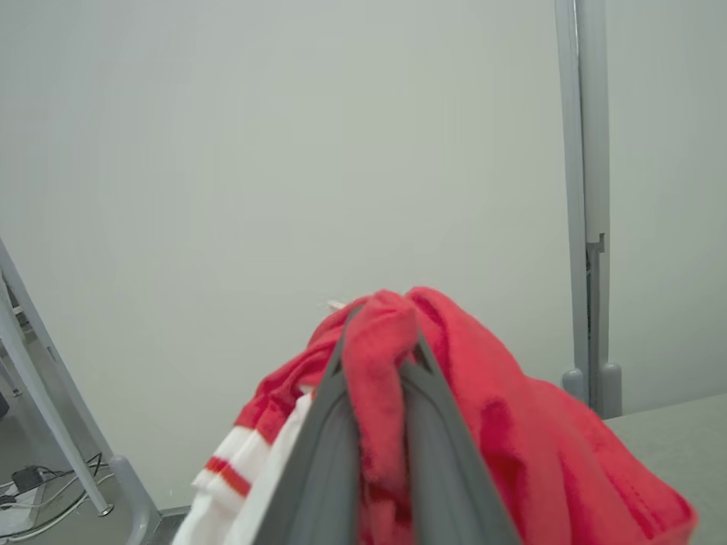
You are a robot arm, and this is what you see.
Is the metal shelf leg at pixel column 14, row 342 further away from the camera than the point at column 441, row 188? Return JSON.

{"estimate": true}

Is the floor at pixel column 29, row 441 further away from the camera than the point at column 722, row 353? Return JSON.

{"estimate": true}

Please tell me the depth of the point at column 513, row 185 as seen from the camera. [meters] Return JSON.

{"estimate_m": 0.587}

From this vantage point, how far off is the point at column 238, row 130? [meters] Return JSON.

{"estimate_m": 0.576}

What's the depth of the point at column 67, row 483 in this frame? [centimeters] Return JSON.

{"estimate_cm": 110.2}

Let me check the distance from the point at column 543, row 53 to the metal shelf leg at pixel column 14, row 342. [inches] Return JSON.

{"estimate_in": 45.7}

